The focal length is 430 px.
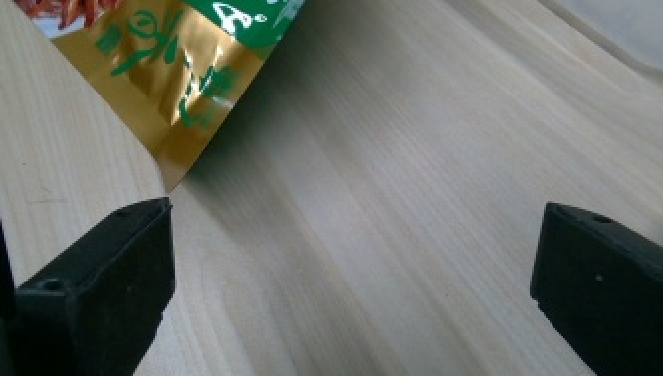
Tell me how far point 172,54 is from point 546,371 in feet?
0.598

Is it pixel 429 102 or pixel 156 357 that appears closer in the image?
pixel 156 357

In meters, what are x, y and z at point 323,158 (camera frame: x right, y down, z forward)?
(-0.003, -0.012, 0.168)

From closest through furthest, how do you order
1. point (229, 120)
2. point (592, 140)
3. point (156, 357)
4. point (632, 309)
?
1. point (632, 309)
2. point (156, 357)
3. point (592, 140)
4. point (229, 120)

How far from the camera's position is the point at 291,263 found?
0.493ft

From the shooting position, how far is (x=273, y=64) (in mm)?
193

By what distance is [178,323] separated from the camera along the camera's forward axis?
0.473ft

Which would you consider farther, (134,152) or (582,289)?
(134,152)

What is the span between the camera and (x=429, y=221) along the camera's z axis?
15.2 centimetres

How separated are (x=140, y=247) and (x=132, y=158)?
0.114 meters

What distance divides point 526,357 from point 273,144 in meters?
0.114

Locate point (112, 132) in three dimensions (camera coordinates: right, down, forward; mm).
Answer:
(-96, -25, 185)

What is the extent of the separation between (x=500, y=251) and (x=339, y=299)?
55 millimetres

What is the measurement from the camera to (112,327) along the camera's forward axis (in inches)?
2.67

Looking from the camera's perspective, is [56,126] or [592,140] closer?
[592,140]

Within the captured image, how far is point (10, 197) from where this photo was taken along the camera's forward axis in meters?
0.174

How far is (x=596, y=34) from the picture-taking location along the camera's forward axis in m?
0.178

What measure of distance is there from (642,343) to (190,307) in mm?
125

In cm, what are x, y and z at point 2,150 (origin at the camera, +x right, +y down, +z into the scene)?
(-14.8, -1.7, 18.6)

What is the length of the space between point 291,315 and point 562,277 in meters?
0.084

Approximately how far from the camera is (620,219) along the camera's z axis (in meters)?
0.147

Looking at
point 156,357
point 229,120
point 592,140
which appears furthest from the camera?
point 229,120

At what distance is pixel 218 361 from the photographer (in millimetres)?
138
